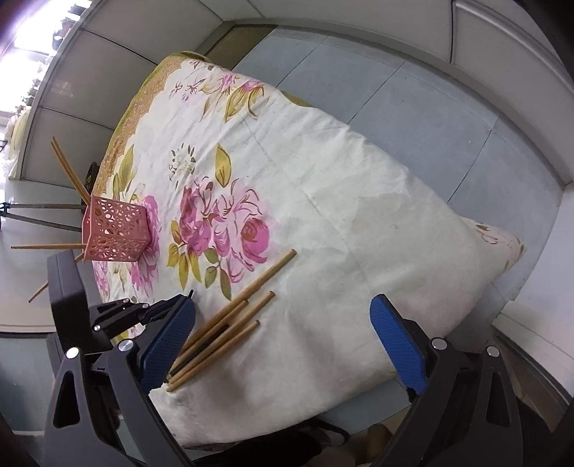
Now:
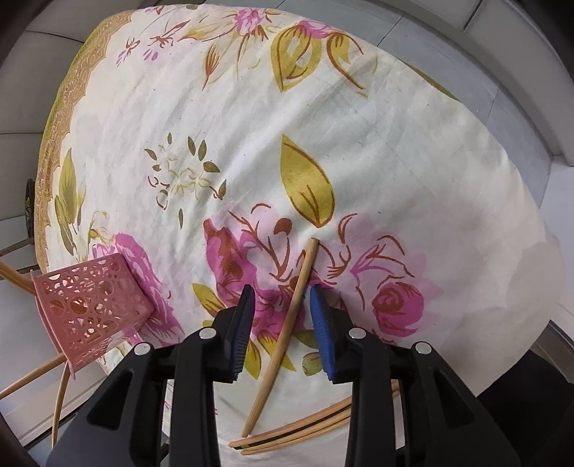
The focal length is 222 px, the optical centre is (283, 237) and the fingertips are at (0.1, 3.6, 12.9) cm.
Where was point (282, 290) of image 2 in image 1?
[204, 220]
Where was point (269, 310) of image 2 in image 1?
[196, 233]
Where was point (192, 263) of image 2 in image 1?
[174, 208]
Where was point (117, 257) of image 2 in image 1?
[142, 208]
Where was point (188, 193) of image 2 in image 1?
[182, 172]
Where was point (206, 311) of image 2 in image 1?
[173, 237]
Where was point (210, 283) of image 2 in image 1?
[178, 219]
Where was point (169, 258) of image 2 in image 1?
[166, 207]
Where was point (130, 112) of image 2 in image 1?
[169, 129]
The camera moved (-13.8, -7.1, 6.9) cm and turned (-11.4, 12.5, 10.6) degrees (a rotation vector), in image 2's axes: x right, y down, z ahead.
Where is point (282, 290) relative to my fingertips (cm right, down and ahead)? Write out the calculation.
Match in image 1: (204, 220)
Lens distortion: small
Without the rotation = (204, 220) rotated by (11.4, -12.5, -10.6) degrees = (134, 192)
Parallax in x = 134 - 282 = -148 px
Pixels from centre = 134 - 283 = -149 px
Depth = (focal length * move right - pixels from centre * move ahead) / parallax = (222 * (-13.8) - (-149) * 6.9) / (-148) = (-3063.6 - (-1028.1)) / (-148) = -2035.5 / (-148) = 13.8 cm
Right of the camera = (x - centre x) * depth / focal length = (282 - 283) * 13.8 / 222 = -0.1 cm
Down from the camera = (y - centre y) * depth / focal length = (290 - 237) * 13.8 / 222 = 3.3 cm
Offset = (right, down, depth) - fingertips = (-0.1, 3.3, 13.8) - (0.1, 3.6, 12.9) = (-0.2, -0.3, 0.9) cm
Between the fingers? maybe
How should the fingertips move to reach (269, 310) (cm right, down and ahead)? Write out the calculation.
Match in image 1: (196, 233)
Lens distortion: small
Without the rotation = (196, 233) rotated by (11.4, -12.5, -10.6) degrees = (128, 208)
Parallax in x = 128 - 269 = -141 px
Pixels from centre = 128 - 283 = -155 px
Depth = (focal length * move right - pixels from centre * move ahead) / parallax = (222 * (-13.8) - (-155) * 6.9) / (-141) = (-3063.6 - (-1069.5)) / (-141) = -1994.1 / (-141) = 14.1 cm
Right of the camera ≈ -0.9 cm
Down from the camera ≈ 4.8 cm
Offset = (right, down, depth) - fingertips = (-0.9, 4.8, 14.1) - (0.1, 3.6, 12.9) = (-1.0, 1.2, 1.2) cm
Between the fingers? maybe
